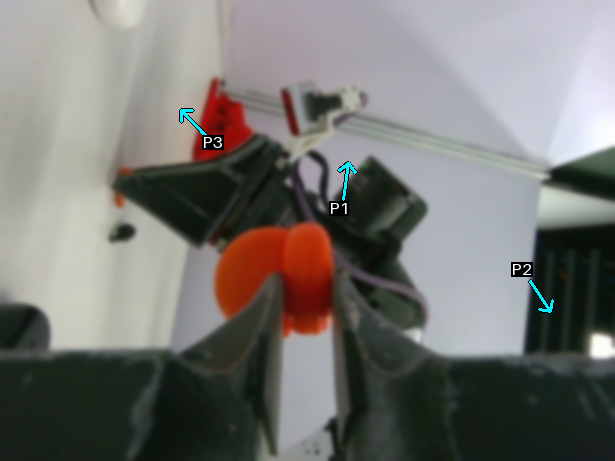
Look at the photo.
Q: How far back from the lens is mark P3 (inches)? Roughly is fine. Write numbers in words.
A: nineteen inches
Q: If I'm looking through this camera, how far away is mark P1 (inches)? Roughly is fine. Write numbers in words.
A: thirty-eight inches
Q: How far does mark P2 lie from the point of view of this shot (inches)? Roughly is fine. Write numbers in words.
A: eighty-seven inches
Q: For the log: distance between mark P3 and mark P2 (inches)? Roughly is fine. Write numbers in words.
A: ninety-six inches
